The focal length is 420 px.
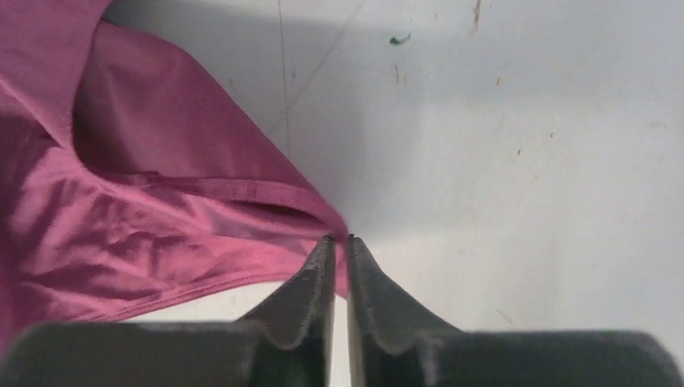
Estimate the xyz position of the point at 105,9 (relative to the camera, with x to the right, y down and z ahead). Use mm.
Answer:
(-142, -111, 253)

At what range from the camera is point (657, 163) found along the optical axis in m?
0.250

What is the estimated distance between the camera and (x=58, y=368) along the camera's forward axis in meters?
0.031

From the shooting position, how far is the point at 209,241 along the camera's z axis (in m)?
0.277

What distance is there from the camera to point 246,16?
0.819 ft

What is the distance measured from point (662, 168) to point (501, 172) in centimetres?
9.6

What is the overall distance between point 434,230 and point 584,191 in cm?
9.5

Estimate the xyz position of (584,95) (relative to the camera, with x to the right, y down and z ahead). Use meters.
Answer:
(0.143, -0.058, 0.245)

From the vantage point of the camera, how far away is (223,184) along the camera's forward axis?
24.4 centimetres

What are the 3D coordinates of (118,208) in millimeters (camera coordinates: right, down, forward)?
(-147, 10, 277)

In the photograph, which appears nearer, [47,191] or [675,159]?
[675,159]

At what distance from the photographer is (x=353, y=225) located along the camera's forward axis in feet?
0.890

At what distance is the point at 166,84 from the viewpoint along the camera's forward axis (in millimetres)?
252

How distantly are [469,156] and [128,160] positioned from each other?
8.25 inches

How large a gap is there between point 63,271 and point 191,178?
125mm

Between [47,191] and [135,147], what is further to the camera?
[47,191]

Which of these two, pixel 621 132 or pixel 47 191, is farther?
pixel 47 191

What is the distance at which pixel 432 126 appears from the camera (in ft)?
0.837

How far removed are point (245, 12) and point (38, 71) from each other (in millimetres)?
129

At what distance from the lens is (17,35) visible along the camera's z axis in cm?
25.0

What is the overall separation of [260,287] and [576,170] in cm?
21.5
